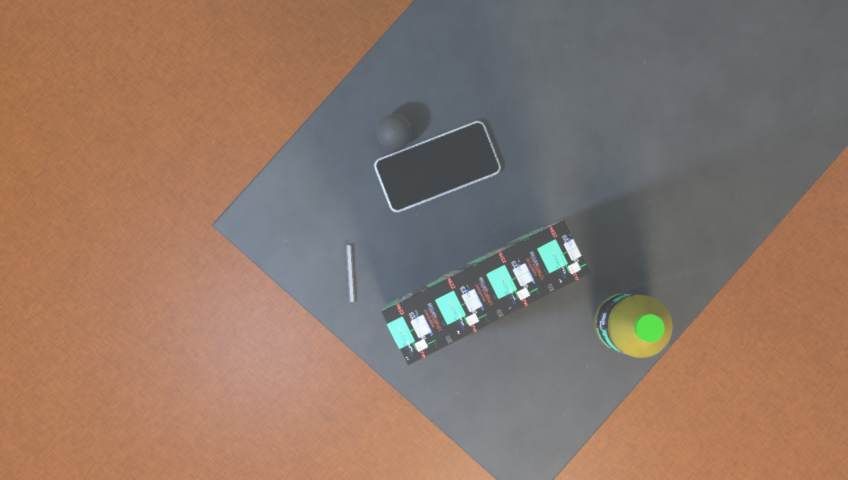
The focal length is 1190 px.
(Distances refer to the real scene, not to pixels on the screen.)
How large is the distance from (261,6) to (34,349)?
0.82 m

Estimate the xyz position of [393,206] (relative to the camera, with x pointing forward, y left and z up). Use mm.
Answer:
(1436, 37, 40)

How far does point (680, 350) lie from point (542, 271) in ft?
4.23

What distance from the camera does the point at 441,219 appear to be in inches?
56.86

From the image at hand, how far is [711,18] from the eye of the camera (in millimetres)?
1456

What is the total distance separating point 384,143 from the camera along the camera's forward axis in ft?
4.64

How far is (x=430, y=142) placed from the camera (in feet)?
4.72

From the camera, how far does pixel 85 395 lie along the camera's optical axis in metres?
2.36

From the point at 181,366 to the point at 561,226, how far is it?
53.95 inches

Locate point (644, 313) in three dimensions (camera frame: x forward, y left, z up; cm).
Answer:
(130.2, -24.1, -8.0)

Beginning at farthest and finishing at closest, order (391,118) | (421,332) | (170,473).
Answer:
1. (170,473)
2. (391,118)
3. (421,332)

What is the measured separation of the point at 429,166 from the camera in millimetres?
1438

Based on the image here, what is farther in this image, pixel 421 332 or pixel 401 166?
pixel 401 166

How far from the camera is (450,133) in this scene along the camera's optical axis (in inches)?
56.66

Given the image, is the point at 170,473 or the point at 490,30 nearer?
the point at 490,30

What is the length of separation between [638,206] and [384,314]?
1.413ft

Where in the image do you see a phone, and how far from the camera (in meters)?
[437,166], 1.438 meters

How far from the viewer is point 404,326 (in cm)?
115.9
